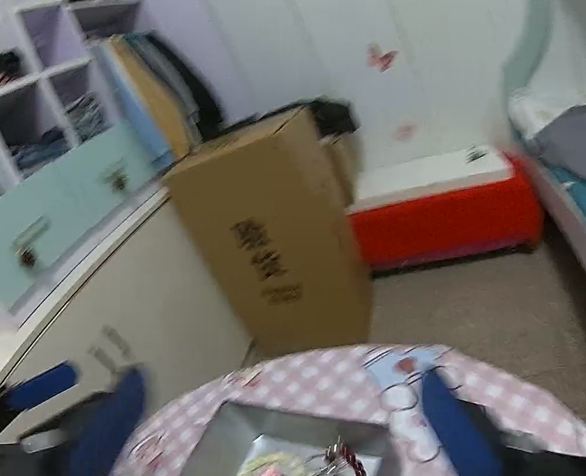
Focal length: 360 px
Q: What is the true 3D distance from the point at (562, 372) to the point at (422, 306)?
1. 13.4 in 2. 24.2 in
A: 2. 24.2 in
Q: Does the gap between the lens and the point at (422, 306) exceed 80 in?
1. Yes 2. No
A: 2. No
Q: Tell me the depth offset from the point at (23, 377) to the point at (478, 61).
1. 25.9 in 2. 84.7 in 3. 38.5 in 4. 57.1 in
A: 1. 25.9 in
